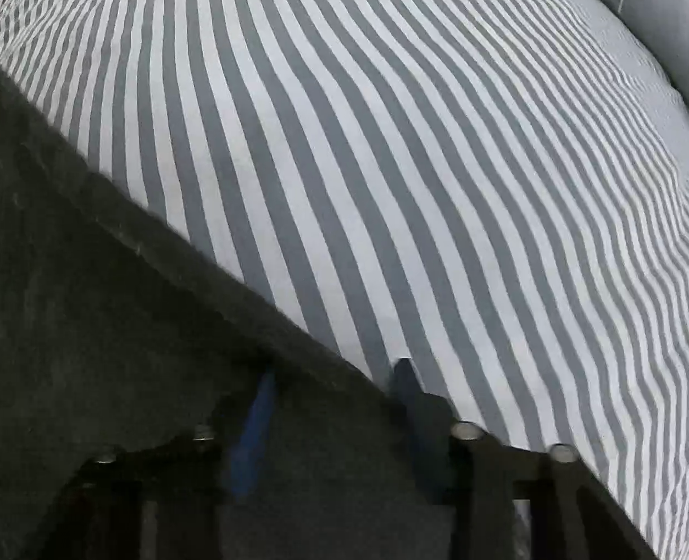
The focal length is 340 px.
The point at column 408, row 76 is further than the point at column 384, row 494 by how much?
0.055 m
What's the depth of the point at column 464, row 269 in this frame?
0.151 m
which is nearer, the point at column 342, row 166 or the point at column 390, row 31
the point at column 342, row 166
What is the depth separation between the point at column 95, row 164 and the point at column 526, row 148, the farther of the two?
0.027 m
